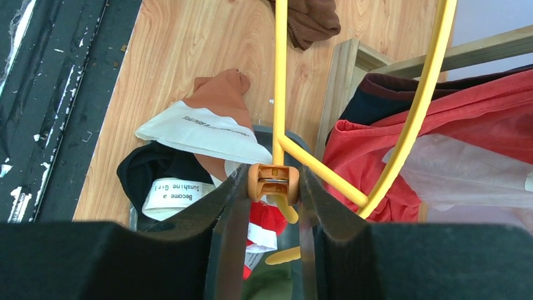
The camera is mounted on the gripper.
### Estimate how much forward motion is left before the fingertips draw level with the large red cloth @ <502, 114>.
11.3 centimetres

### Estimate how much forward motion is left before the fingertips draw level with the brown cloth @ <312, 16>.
39.1 centimetres

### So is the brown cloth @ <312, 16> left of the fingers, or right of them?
Right

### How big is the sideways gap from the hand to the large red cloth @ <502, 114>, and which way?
21.1 centimetres to the right

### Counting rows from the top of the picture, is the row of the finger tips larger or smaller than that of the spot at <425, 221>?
Smaller

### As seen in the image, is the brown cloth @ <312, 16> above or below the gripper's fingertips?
Above

